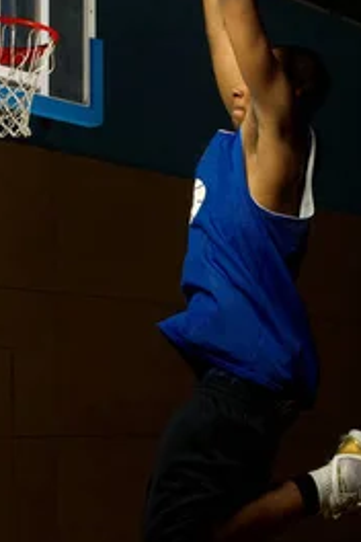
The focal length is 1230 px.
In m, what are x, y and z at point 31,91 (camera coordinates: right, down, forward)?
(-0.65, -0.79, 5.52)

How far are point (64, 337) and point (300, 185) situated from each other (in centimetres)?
472

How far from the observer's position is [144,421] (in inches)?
315

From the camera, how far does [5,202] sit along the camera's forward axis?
24.3 ft

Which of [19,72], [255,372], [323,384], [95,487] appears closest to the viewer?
[255,372]

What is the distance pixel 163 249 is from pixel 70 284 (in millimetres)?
831

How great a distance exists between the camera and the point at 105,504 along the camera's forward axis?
7.72m

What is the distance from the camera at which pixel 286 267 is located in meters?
3.06

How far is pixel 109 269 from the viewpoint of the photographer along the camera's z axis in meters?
7.93

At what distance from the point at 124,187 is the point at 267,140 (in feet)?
16.7

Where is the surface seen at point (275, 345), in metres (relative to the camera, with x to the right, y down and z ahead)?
(0.24, 0.18, 3.02)

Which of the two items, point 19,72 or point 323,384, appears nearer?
point 19,72

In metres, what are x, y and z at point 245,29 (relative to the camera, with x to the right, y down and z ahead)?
(0.15, -0.57, 2.96)

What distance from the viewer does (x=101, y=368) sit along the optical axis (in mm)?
7812

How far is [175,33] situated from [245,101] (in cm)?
556

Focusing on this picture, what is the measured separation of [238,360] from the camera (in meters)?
3.02

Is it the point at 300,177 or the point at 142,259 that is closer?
the point at 300,177

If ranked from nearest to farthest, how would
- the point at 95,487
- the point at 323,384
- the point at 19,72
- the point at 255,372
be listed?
the point at 255,372
the point at 19,72
the point at 95,487
the point at 323,384

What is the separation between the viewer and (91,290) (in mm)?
7798

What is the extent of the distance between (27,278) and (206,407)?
4.61m

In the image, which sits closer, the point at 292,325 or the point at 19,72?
the point at 292,325

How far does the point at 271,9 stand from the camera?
9.24m

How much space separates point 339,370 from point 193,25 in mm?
2782
